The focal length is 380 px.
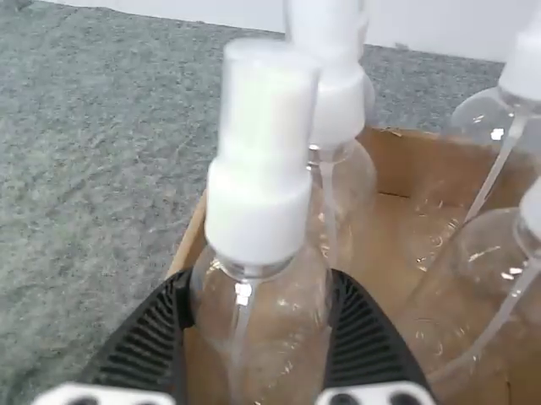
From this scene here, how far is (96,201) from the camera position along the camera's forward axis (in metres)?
0.240

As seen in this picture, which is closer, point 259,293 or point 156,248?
point 259,293

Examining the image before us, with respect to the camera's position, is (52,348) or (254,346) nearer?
(254,346)

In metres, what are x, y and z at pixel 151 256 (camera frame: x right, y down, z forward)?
(-0.072, 0.030, 0.217)

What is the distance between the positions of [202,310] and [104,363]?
0.036 m

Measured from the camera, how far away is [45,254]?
216 mm

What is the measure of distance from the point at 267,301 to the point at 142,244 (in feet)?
0.427

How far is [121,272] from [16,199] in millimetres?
94

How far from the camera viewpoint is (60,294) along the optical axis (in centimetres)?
20.2

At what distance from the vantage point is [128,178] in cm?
25.2

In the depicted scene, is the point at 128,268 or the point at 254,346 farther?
the point at 128,268

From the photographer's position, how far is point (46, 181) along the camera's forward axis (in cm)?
25.0

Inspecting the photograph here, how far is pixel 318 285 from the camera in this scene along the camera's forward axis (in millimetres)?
122

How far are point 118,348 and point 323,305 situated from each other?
0.199ft

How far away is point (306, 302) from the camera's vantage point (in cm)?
12.0

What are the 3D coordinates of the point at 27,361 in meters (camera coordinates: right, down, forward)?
(-0.121, 0.076, 0.183)

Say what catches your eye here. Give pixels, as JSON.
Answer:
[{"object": "spray-topped bottle", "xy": [257, 194]}]

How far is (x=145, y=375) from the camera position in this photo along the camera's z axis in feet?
0.278
